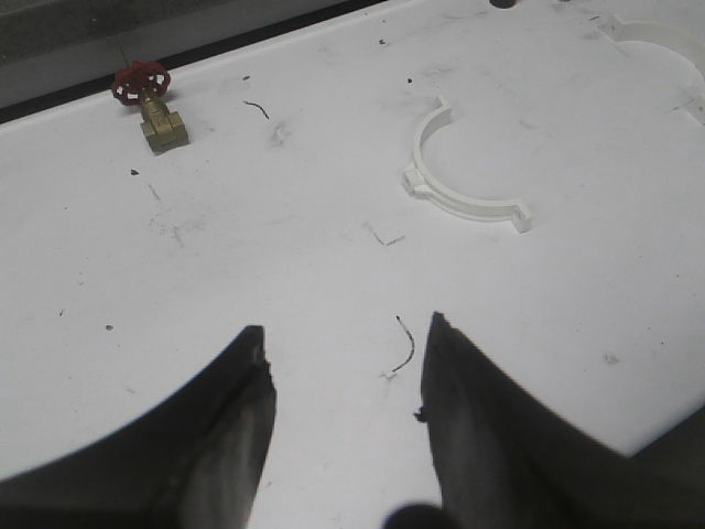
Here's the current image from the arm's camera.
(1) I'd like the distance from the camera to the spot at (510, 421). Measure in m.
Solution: around 0.08 m
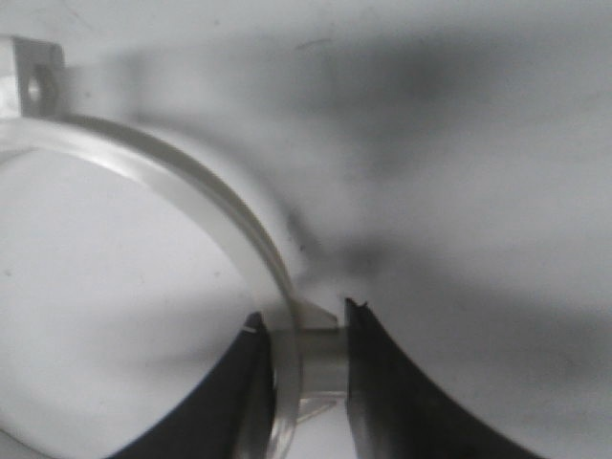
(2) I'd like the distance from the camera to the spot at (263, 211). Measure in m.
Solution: around 0.14 m
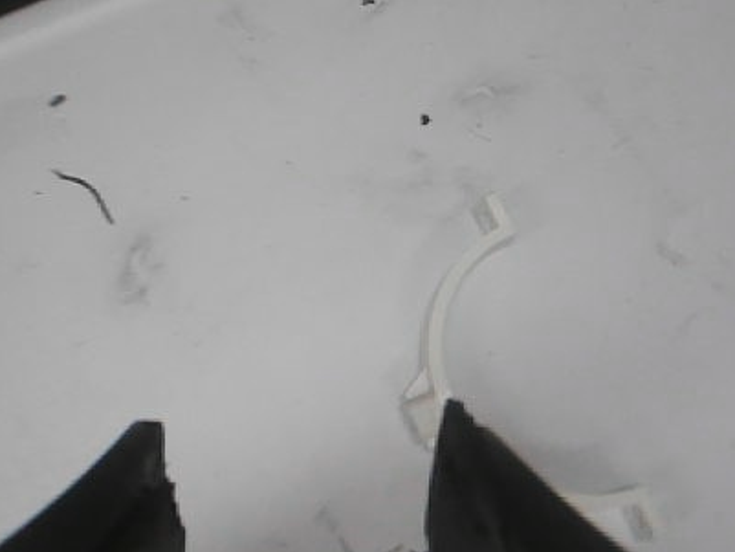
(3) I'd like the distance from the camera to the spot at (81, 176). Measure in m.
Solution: around 0.38 m
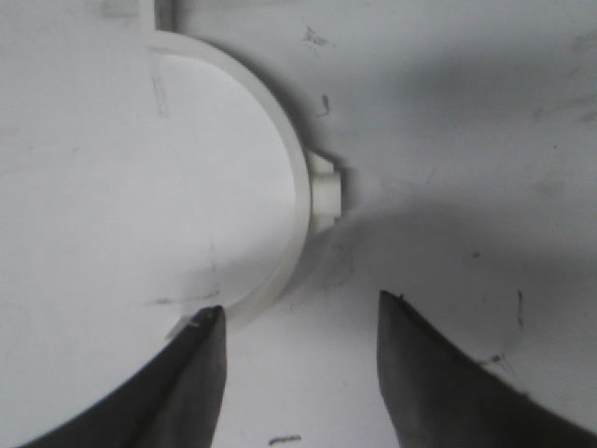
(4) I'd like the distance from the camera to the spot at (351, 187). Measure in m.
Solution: around 0.20 m
